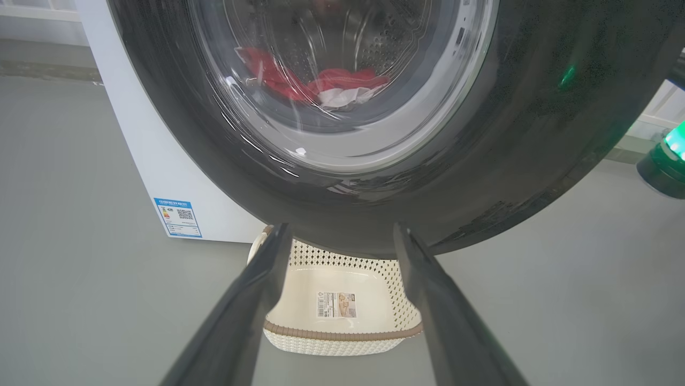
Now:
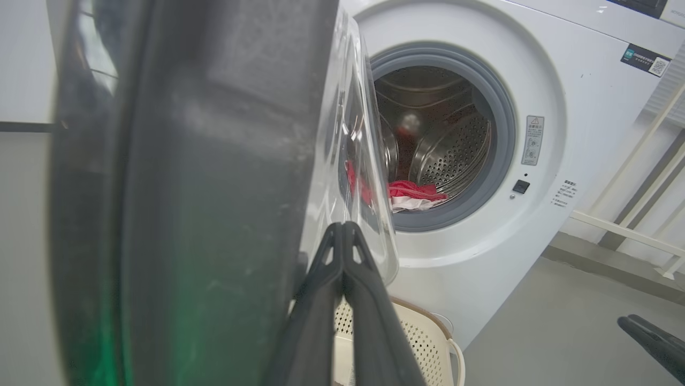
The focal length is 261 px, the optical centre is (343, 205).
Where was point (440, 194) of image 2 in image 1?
[380, 78]
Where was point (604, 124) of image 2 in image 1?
out of view
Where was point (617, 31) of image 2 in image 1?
out of view
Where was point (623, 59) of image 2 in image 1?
out of view
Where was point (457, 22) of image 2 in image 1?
out of view
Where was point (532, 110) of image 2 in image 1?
out of view
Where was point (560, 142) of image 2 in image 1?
out of view
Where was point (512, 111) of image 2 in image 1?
out of view
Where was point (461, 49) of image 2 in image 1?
out of view
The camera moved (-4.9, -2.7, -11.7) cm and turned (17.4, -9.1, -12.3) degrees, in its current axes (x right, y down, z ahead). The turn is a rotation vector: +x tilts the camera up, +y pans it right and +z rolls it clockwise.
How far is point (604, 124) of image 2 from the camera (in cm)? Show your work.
In image 1: out of view, so can't triangulate
Estimated depth ≈ 38.9 cm
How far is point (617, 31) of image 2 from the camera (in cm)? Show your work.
In image 1: out of view, so can't triangulate
Estimated depth ≈ 34.1 cm
